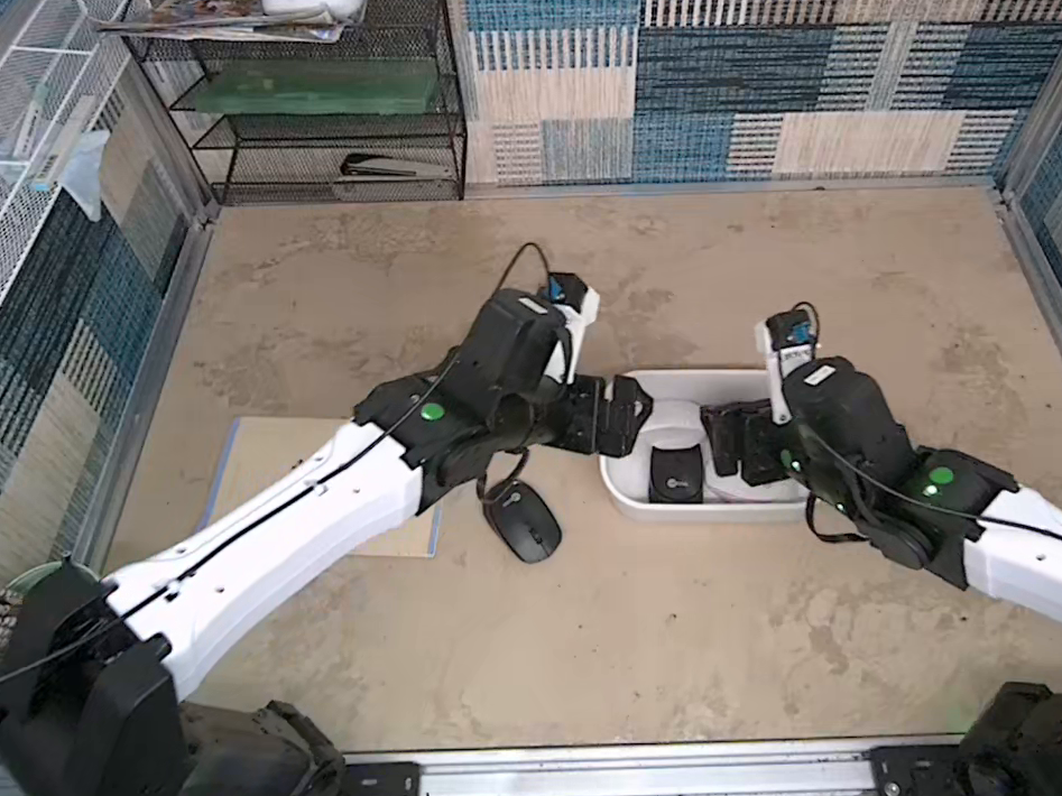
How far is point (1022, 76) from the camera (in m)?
1.132
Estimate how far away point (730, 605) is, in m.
0.864
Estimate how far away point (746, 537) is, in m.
0.906
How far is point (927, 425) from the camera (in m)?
0.980
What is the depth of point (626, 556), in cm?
89.6
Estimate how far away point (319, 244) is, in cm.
117.5
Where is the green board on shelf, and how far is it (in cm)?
(313, 88), 98.6 cm
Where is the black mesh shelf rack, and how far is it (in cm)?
(320, 74), 110.0 cm
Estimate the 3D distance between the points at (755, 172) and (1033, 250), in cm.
40.8
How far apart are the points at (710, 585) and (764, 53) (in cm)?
66.1
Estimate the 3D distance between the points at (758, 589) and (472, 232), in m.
0.602
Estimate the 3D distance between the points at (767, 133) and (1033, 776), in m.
0.815
